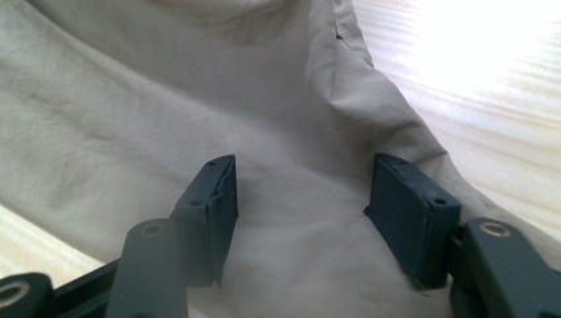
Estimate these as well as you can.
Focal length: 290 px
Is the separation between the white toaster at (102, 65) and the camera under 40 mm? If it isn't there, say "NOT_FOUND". NOT_FOUND
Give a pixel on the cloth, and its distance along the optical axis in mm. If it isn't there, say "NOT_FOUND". (291, 199), 96 mm
